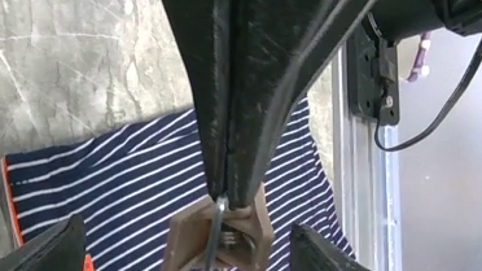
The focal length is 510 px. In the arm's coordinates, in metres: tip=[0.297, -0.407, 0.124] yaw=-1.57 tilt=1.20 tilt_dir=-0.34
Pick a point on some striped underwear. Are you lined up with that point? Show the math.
Striped underwear: at (126, 179)
Where the gripper would land if lowered vertically: (186, 233)
Gap right in the picture ≈ 0.044 m (as if seen from straight overhead; perspective puts the point's pixel left of the landing spot)
Gap up in the picture ≈ 0.036 m
Picture right, in the arm's axes = (cos(yaw), sin(yaw)) = (cos(-1.57), sin(-1.57)) = (0.001, -1.000)
Picture up, in the arm's axes = (-sin(yaw), cos(yaw)) = (1.000, 0.001)
Move = gap right × picture right + gap up × picture up = 0.044 × (0.001, -1.000) + 0.036 × (1.000, 0.001) = (0.036, -0.044) m
New position = tip + move = (0.297, -0.407) + (0.036, -0.044) = (0.333, -0.451) m
Length of the move = √(0.036² + (-0.044)²) = 0.057 m
Lined up (within 0.02 m)? 0.057 ≥ 0.02, so no
